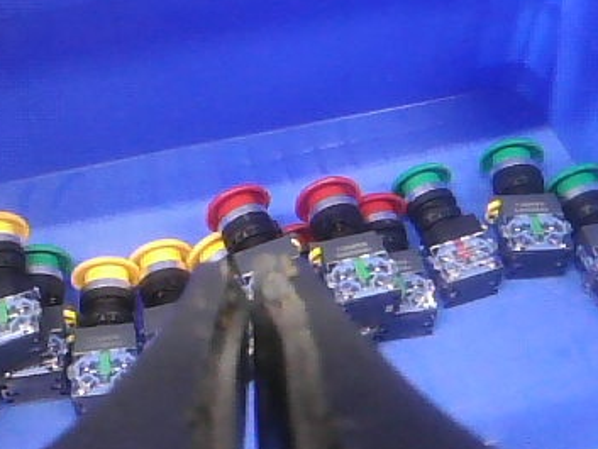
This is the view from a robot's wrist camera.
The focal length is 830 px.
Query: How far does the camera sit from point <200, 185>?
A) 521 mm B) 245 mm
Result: A
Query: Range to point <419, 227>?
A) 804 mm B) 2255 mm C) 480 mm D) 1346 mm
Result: C
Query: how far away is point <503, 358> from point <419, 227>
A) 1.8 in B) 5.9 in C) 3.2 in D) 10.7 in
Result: C
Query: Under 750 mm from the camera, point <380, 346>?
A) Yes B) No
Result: A
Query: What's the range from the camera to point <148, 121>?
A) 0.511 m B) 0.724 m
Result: A
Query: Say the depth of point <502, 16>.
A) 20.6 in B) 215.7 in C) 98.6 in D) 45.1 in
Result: A
